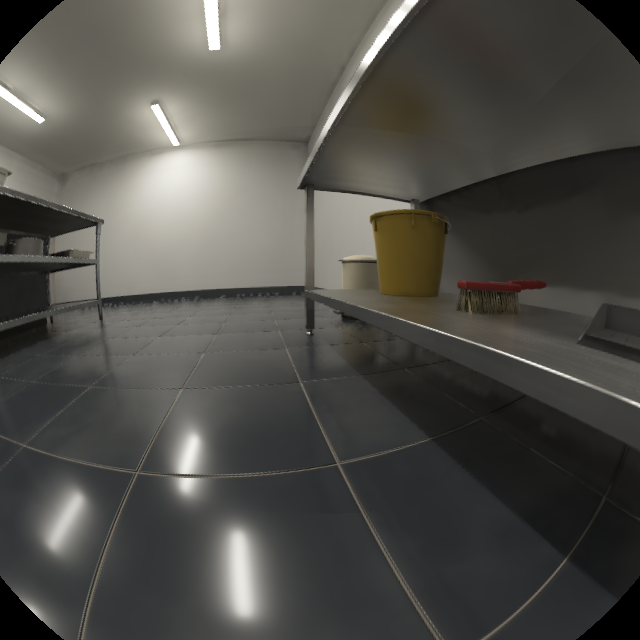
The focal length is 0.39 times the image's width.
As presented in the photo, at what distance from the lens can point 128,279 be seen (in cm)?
325.3

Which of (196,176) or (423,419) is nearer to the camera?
(423,419)

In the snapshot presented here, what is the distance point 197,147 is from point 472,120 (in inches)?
175.12

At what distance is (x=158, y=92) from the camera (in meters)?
1.60

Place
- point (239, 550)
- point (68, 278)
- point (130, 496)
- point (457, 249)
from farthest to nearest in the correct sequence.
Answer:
point (68, 278), point (457, 249), point (130, 496), point (239, 550)

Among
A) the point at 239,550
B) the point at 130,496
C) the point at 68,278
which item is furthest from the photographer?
the point at 68,278

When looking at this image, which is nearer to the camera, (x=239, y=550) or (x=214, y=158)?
(x=239, y=550)

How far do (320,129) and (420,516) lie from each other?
395.6cm

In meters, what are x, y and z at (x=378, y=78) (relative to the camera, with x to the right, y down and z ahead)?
(0.115, -0.473, 0.308)

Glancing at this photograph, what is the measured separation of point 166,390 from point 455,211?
1241 mm

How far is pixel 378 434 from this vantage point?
0.38 meters

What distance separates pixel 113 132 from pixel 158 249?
219.3cm

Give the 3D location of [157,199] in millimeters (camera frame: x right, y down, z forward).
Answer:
(-2705, -2006, 3151)

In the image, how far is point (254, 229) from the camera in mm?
3681

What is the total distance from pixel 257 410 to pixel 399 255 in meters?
0.58

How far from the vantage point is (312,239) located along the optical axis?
1.00 metres

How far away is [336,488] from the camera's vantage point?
0.27 m

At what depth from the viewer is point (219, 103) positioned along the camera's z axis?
2.19 metres

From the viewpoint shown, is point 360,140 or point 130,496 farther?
point 360,140

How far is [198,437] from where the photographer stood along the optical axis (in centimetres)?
35.5

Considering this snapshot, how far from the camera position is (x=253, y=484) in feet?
0.88

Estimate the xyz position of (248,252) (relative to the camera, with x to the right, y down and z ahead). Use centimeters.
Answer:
(-113.9, -107.5, 372.5)

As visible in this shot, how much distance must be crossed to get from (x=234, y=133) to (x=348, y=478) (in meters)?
4.48
